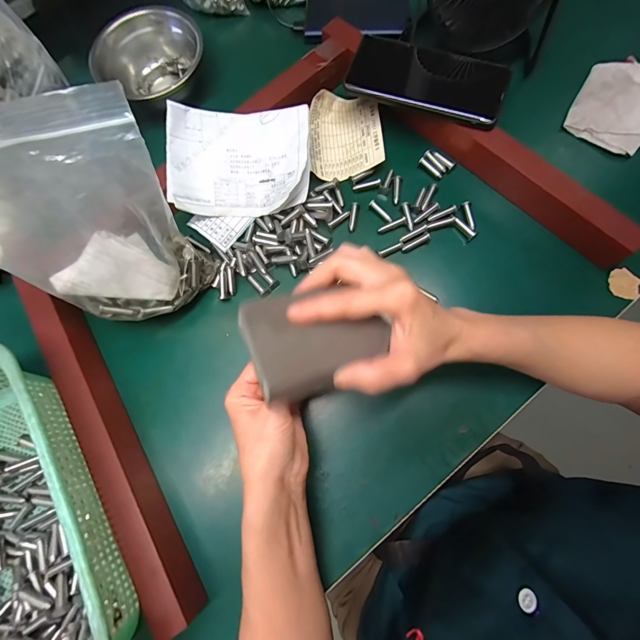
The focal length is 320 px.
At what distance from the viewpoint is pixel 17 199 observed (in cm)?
19.1

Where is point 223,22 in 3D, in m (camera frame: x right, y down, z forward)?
(-0.131, -0.406, 0.439)

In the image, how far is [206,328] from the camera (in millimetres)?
346

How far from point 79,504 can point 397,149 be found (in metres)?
0.449

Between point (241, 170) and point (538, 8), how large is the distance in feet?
1.196

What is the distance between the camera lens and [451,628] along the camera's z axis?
184 mm

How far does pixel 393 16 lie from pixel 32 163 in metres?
0.472

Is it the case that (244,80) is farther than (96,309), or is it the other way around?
(244,80)

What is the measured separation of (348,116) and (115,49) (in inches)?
10.68

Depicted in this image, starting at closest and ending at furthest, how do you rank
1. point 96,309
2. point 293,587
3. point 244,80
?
point 293,587 → point 96,309 → point 244,80

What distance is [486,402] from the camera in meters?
0.292

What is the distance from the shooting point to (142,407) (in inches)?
12.57

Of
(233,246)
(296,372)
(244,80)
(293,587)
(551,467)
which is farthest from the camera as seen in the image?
(244,80)

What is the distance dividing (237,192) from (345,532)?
1.131 ft

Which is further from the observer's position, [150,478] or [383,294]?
[150,478]

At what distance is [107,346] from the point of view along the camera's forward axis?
338 mm

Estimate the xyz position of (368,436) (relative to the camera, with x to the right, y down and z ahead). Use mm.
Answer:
(46, 111, 304)

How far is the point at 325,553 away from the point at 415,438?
0.123 metres

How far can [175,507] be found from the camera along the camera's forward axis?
29.6 cm

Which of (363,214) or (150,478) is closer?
(150,478)

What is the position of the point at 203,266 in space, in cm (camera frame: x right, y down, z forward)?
(-11.8, -5.4, 32.4)

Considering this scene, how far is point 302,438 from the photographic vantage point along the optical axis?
0.867 ft

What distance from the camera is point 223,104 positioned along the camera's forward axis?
51.0 cm
